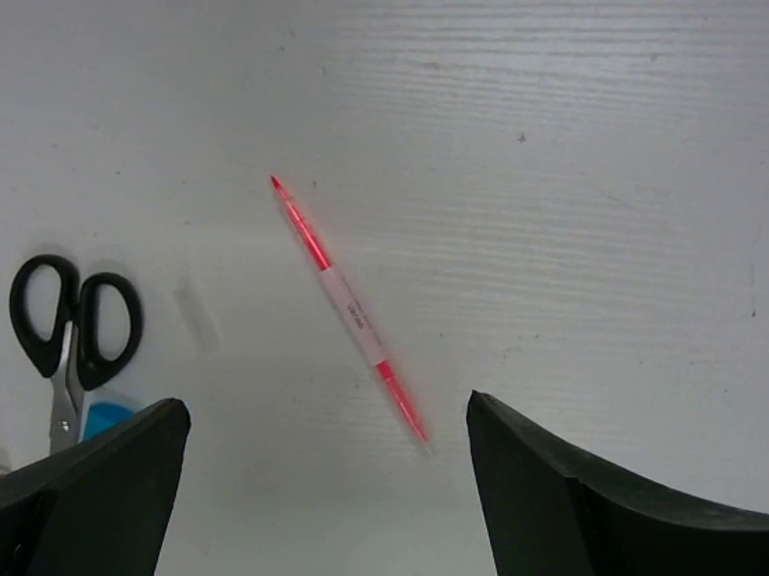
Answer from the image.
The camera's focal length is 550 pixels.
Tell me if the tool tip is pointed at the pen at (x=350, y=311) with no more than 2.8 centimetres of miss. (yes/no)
no
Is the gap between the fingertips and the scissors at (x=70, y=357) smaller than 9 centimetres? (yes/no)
no
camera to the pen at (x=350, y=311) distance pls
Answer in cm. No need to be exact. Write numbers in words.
twenty-five centimetres
